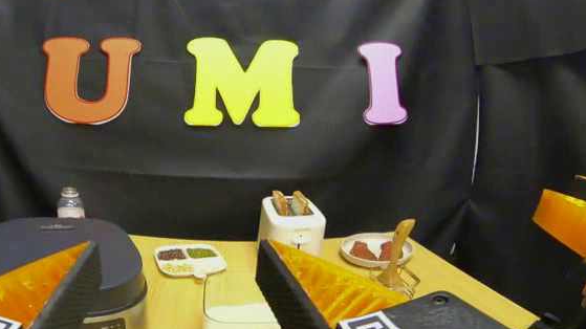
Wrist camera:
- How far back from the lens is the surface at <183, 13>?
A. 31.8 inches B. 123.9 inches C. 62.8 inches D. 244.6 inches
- A. 31.8 inches
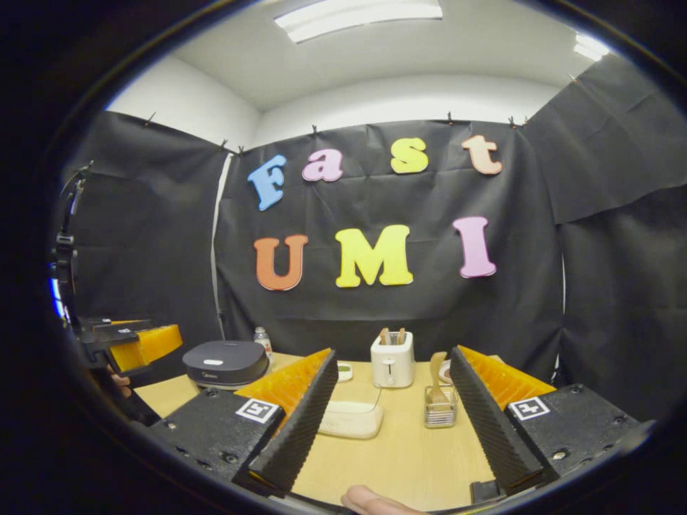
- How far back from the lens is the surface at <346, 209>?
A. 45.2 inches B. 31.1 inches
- A. 45.2 inches
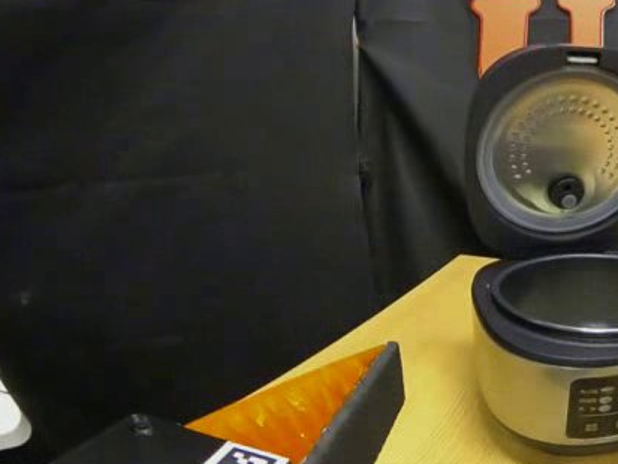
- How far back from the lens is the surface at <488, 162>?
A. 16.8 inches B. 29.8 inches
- A. 16.8 inches
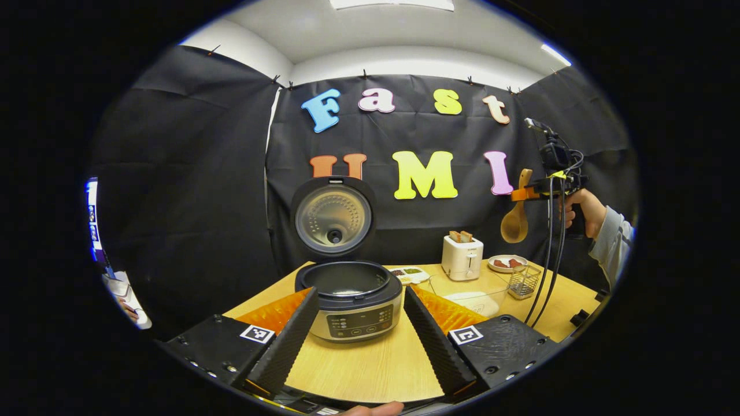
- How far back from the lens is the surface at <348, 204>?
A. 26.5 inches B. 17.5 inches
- B. 17.5 inches
